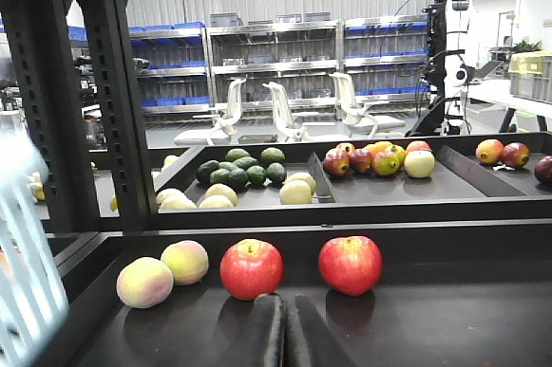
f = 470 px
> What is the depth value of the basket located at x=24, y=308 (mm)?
Approximately 357 mm.
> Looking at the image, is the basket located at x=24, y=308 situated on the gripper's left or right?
Easy: left.
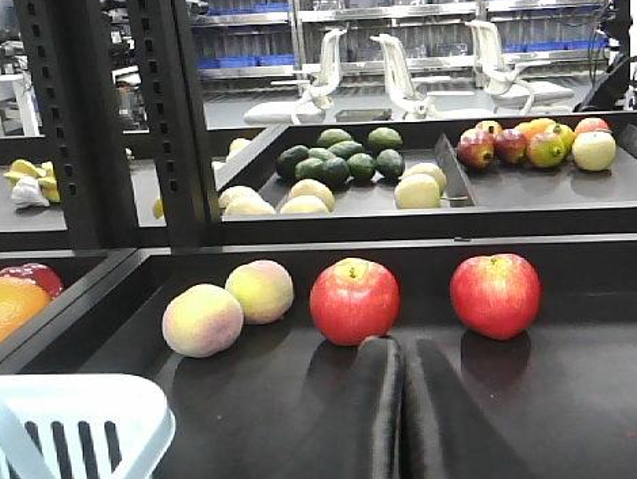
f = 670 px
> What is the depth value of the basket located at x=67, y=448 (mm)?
Approximately 410 mm.
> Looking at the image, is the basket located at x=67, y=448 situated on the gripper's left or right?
Easy: left.
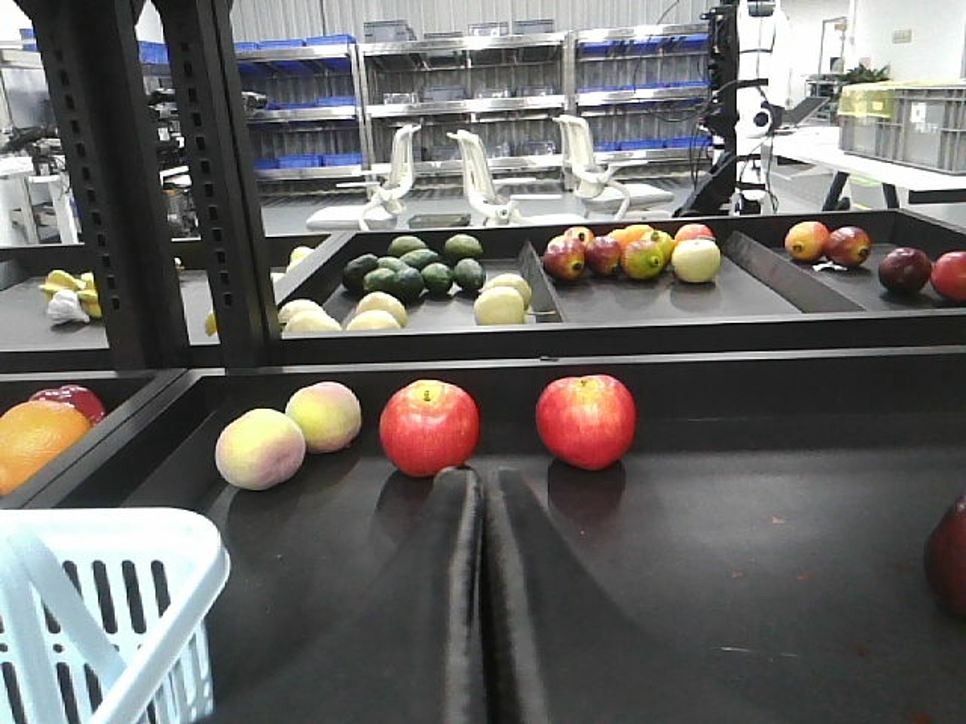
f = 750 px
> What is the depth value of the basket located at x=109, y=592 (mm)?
Approximately 414 mm.
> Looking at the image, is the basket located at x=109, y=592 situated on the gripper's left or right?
Easy: left.
